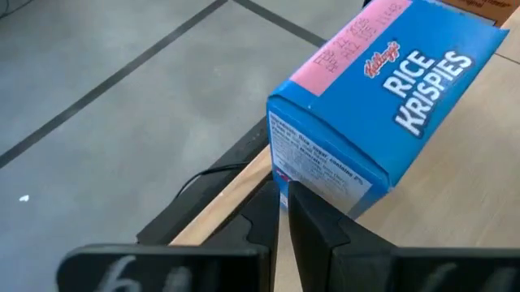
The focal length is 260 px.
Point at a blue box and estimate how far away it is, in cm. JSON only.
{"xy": [366, 113], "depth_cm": 6.6}
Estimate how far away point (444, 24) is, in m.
0.079
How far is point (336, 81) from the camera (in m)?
0.072
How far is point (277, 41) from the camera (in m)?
1.527
